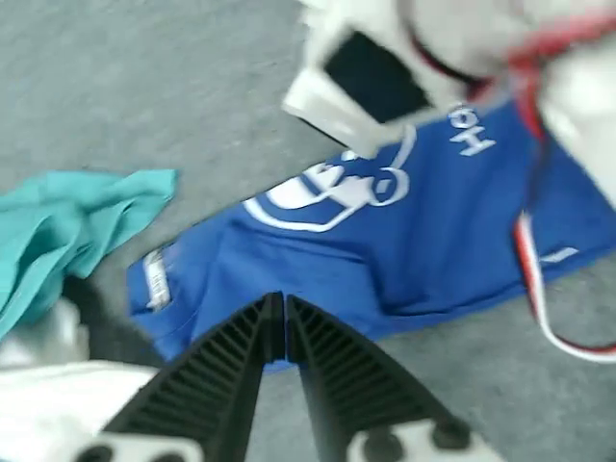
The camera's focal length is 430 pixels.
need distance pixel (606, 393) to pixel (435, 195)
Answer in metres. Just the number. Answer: 0.162
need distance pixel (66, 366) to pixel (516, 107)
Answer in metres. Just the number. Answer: 0.333
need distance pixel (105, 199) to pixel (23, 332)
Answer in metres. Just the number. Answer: 0.105
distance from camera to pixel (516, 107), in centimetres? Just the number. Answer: 29.7
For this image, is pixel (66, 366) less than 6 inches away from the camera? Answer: no
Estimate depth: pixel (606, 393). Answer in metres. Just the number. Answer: 0.270
